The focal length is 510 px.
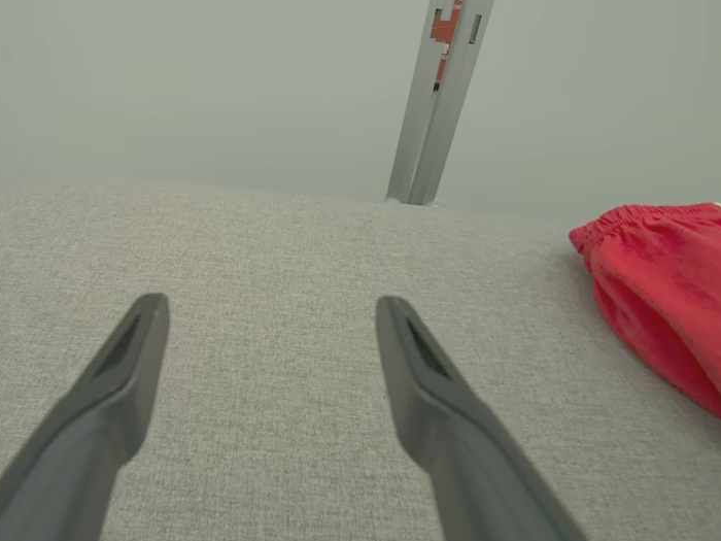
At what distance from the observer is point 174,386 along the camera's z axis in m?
0.229

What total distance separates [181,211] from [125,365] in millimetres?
331

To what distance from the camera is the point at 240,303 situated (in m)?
0.290

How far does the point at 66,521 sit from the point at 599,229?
0.351 meters

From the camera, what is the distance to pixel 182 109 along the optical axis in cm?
68.9

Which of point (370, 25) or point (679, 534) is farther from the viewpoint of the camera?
point (370, 25)

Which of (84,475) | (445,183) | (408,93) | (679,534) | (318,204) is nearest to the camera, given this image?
(84,475)

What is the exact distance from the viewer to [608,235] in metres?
0.341

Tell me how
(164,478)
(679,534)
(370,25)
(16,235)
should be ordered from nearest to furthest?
(164,478), (679,534), (16,235), (370,25)

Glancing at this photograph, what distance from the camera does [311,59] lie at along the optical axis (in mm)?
684

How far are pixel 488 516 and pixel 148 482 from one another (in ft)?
0.547

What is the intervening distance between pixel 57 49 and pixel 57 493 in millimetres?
749

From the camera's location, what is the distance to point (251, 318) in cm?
28.0

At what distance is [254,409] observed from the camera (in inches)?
9.00

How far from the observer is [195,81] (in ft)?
2.207

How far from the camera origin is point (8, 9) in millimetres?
583

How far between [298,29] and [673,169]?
23.42 inches

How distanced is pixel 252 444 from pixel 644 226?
262 millimetres

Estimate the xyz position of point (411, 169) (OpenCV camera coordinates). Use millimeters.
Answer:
(74, -152, 793)

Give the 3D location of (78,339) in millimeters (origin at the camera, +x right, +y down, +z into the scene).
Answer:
(-148, 37, 242)

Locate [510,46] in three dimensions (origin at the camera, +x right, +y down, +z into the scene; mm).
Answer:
(193, -295, 718)

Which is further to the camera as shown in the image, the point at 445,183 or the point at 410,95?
the point at 445,183

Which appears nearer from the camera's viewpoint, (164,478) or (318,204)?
(164,478)
